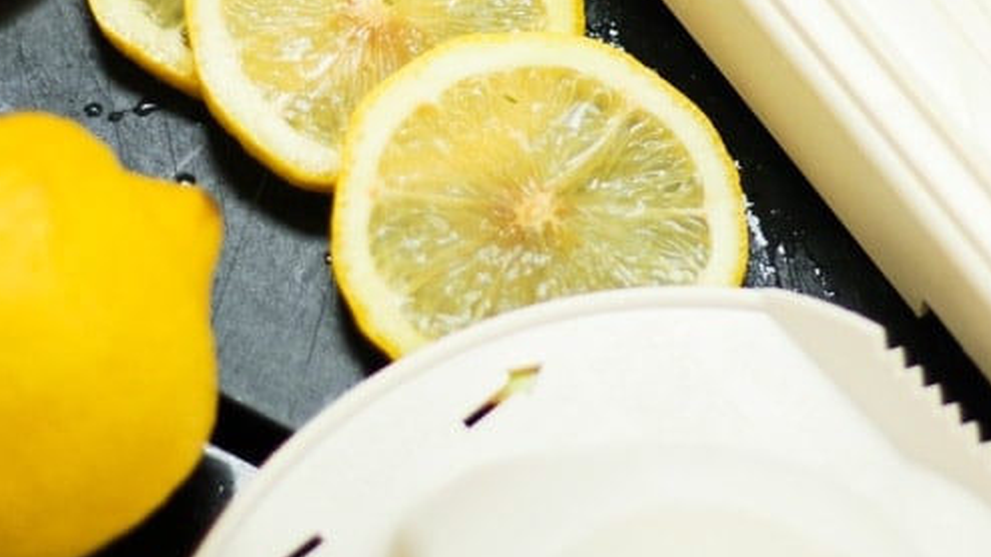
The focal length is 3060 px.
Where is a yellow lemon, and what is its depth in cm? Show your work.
Position in the image: (524, 185)
Endpoints: (332, 213), (729, 159)
Apparent size = sqrt((729 - 332)^2 + (213 - 159)^2) = 401 px
Real size ≈ 5.1 cm
Depth = focal length * real size / apparent size = 3060 * 5.1 / 401 = 38.9 cm
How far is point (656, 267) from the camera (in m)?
0.39
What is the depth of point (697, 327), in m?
0.38
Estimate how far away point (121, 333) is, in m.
0.36
